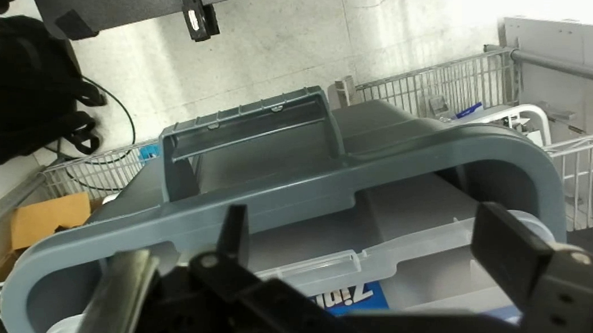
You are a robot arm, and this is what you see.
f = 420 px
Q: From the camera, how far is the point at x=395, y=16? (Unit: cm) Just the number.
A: 116.2
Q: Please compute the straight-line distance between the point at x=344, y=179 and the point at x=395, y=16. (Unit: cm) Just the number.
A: 101.4
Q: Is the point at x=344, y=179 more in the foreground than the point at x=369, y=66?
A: Yes.
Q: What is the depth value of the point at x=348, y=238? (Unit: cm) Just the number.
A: 31.0
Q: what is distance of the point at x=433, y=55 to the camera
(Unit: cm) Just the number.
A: 120.1
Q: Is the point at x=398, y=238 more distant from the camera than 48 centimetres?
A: No.
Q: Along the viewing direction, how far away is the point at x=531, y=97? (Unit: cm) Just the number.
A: 112.4
